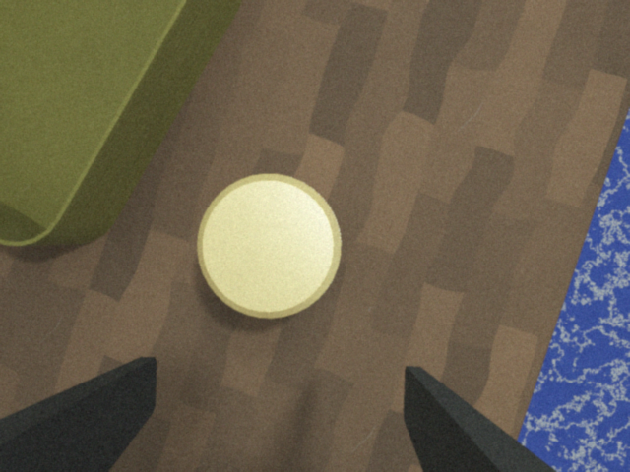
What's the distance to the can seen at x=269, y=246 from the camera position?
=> Roughly 0.216 meters.
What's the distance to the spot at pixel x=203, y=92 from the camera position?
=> Roughly 0.328 meters.
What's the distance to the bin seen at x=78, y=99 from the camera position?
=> Roughly 0.329 meters.
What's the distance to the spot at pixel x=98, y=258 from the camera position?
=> Roughly 0.332 meters.
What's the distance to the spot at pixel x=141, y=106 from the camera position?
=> Roughly 0.278 meters.
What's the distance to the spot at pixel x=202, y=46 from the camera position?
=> Roughly 0.307 meters.
